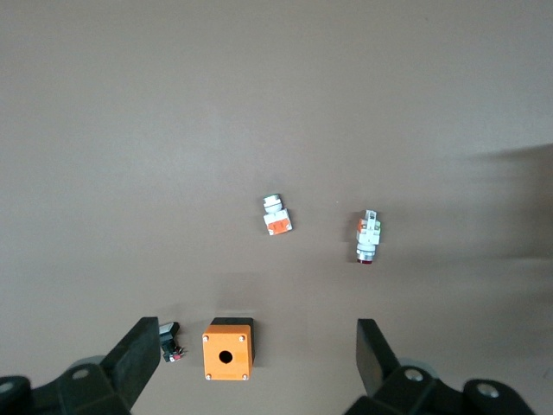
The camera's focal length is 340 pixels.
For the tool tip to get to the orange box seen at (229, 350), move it 69 millimeters to the left, 187 millimeters down and 344 millimeters forward.
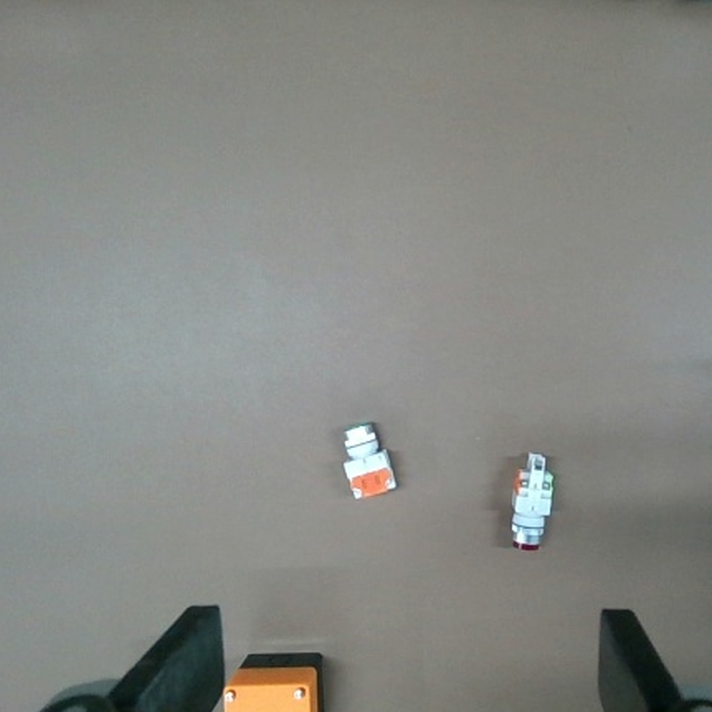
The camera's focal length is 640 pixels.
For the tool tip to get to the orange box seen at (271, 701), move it 140 millimeters to the left, 217 millimeters down and 347 millimeters forward.
